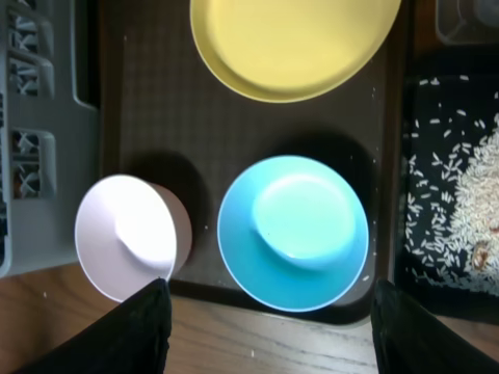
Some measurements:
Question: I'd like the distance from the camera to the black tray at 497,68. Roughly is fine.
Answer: It's 0.25 m away.

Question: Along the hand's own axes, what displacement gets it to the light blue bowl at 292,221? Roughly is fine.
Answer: Go 0.02 m right, 0.08 m down and 0.19 m forward.

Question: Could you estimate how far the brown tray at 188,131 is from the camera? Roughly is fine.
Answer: It's 0.34 m away.

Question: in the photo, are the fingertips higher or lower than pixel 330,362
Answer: In the photo, the fingertips appear higher than pixel 330,362.

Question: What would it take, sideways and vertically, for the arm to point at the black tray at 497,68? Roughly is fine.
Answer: Move 0.17 m right and 0.05 m up.

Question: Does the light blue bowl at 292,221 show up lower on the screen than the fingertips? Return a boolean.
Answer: False.

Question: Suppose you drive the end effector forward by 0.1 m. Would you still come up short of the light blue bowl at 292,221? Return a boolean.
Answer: true

